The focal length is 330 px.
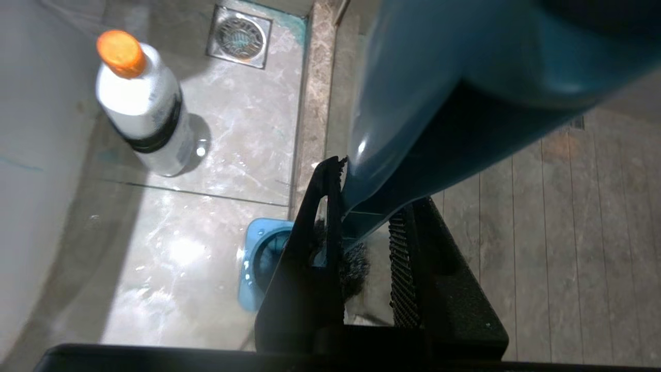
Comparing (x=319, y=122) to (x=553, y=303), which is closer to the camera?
(x=319, y=122)

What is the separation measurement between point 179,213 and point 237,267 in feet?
0.392

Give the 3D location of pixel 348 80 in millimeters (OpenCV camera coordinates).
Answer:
(30, -172, 555)

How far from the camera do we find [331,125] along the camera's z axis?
1.753 feet

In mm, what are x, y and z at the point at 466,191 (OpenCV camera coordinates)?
(253, 15, 616)

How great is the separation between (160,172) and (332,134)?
26.3 cm

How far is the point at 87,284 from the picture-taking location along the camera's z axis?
45.2cm

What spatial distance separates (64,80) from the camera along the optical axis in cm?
41.8

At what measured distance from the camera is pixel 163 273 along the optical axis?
18.89 inches

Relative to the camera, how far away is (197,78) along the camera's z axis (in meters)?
0.549

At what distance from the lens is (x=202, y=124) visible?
53.6cm

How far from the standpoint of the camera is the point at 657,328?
2.234 ft

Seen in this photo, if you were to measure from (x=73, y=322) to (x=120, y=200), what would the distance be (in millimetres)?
173

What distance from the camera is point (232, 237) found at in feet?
1.684

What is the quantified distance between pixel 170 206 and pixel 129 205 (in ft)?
0.182

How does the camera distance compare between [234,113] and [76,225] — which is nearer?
[76,225]
